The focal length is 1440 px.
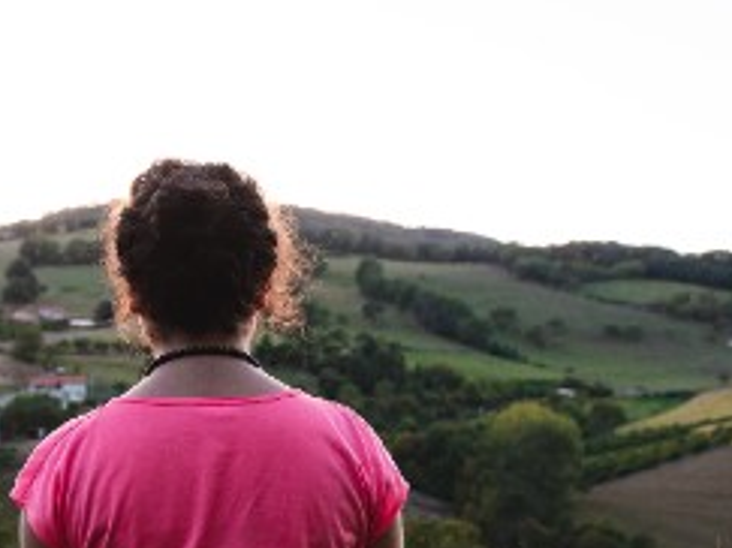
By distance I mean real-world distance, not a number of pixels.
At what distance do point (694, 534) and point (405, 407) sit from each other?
27.7 metres

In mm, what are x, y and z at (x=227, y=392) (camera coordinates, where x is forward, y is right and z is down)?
(2898, -281, 241)

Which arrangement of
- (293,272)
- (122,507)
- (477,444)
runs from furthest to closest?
(477,444) → (293,272) → (122,507)

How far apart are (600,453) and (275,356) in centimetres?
2544

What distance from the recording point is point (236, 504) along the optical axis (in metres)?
2.80

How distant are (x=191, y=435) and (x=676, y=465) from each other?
6878 centimetres

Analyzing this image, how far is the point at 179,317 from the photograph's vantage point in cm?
300

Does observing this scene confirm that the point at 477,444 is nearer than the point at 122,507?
No

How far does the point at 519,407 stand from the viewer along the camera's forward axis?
227 feet

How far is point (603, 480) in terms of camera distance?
240 feet

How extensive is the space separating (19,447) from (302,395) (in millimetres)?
61530

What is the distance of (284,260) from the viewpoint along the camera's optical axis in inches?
126

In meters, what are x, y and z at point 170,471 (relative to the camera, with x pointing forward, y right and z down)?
(2.79, -0.38, 0.39)

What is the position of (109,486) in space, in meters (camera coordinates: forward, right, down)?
(2.78, -0.50, 0.42)

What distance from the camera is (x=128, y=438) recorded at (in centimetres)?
281

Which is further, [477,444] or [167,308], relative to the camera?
[477,444]

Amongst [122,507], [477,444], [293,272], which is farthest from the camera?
[477,444]

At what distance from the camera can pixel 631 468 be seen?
239 feet

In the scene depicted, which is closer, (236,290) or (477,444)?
(236,290)

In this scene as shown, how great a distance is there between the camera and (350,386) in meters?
79.0

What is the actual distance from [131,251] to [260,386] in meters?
0.41

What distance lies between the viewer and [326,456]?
113 inches

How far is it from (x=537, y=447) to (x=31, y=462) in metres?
64.5
